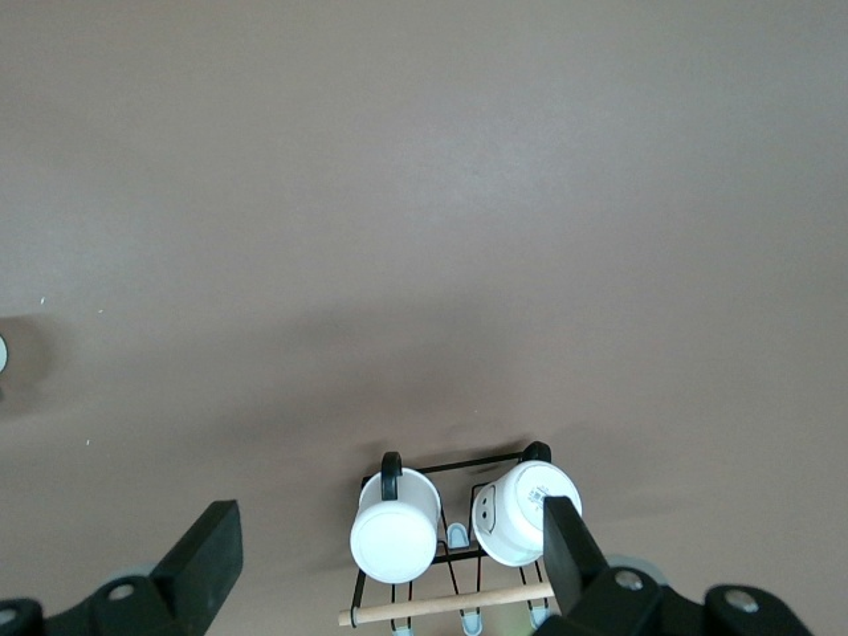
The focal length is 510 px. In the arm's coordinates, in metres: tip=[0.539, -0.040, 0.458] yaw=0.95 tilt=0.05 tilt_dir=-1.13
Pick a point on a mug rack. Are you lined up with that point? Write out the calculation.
Mug rack: at (457, 543)
Going straight down, the gripper lands at: (423, 308)
Gap right in the picture ≈ 0.035 m
Gap up in the picture ≈ -0.224 m
Picture right, in the arm's axes = (cos(yaw), sin(yaw)) = (cos(0.95), sin(0.95)) = (0.582, 0.813)
Picture up, in the arm's axes = (-sin(yaw), cos(yaw)) = (-0.813, 0.582)
Move = gap right × picture right + gap up × picture up = 0.035 × (0.582, 0.813) + (-0.224) × (-0.813, 0.582) = (0.202, -0.102) m
Goal = tip + move = (0.539, -0.040) + (0.202, -0.102) = (0.741, -0.142) m
Distance to move = √(0.202² + (-0.102)²) = 0.226 m
Lined up (within 0.02 m)? 0.226 ≥ 0.02, so no
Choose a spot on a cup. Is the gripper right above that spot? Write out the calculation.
Cup: at (508, 510)
Going straight down, the gripper lands at: (423, 308)
Gap right in the picture ≈ 0.085 m
Gap up in the picture ≈ -0.185 m
Picture right, in the arm's axes = (cos(yaw), sin(yaw)) = (cos(0.95), sin(0.95)) = (0.582, 0.813)
Picture up, in the arm's axes = (-sin(yaw), cos(yaw)) = (-0.813, 0.582)
Move = gap right × picture right + gap up × picture up = 0.085 × (0.582, 0.813) + (-0.185) × (-0.813, 0.582) = (0.200, -0.039) m
Goal = tip + move = (0.539, -0.040) + (0.200, -0.039) = (0.739, -0.079) m
Distance to move = √(0.200² + (-0.039)²) = 0.204 m
Lined up (within 0.02 m)? 0.204 ≥ 0.02, so no
